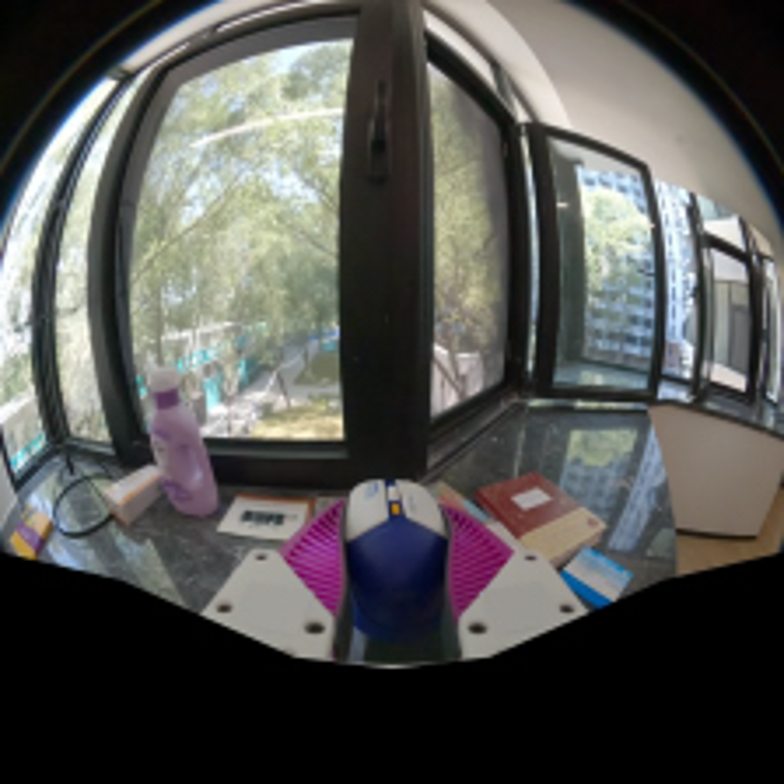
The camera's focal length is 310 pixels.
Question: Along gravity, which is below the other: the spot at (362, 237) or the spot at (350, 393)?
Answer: It's the spot at (350, 393).

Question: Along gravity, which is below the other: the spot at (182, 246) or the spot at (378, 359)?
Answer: The spot at (378, 359) is lower.

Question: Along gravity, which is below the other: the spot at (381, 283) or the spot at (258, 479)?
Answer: It's the spot at (258, 479).

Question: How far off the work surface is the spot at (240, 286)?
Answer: Its height is 15.4 in.

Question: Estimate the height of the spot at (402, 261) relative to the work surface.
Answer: Its height is 16.2 in.

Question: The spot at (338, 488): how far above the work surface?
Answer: Its height is 0.0 in.

